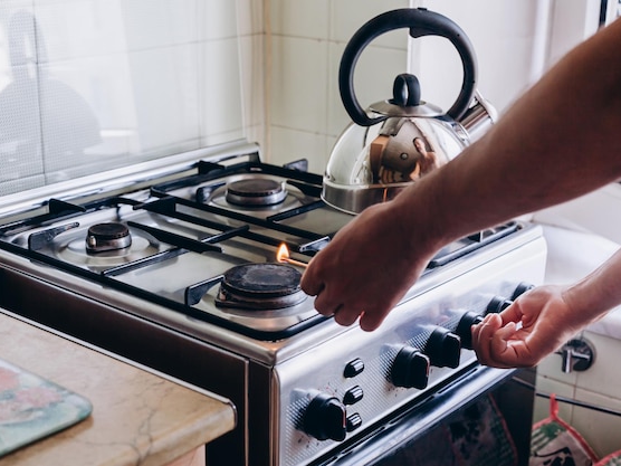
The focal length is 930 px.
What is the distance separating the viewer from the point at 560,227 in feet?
6.99

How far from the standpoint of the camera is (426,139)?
141cm

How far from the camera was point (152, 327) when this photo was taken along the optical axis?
3.78 feet

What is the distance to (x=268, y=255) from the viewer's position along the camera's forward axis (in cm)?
138

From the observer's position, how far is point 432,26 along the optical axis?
1411 millimetres

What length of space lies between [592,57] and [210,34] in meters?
1.21

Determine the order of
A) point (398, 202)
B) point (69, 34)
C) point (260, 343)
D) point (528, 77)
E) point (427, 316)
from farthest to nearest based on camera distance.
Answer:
point (528, 77), point (69, 34), point (427, 316), point (260, 343), point (398, 202)

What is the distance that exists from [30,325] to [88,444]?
0.99 feet

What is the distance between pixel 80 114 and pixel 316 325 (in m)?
0.69

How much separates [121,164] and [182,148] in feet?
0.51

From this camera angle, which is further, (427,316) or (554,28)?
(554,28)

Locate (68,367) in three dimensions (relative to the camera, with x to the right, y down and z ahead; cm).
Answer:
(-27, 15, 102)

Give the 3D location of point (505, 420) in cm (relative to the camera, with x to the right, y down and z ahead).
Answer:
(33, 31, 156)

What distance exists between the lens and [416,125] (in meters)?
1.41

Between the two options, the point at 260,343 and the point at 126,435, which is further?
the point at 260,343

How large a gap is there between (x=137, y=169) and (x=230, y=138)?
12.3 inches

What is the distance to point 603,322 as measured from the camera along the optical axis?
173 cm

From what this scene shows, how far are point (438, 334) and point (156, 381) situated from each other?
1.54 feet

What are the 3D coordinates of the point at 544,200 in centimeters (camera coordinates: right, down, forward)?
(19, -3, 75)

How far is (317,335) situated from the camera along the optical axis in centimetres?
112

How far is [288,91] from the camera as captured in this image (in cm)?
198

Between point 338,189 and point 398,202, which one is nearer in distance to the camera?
point 398,202

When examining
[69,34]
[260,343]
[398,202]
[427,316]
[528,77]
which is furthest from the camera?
[528,77]
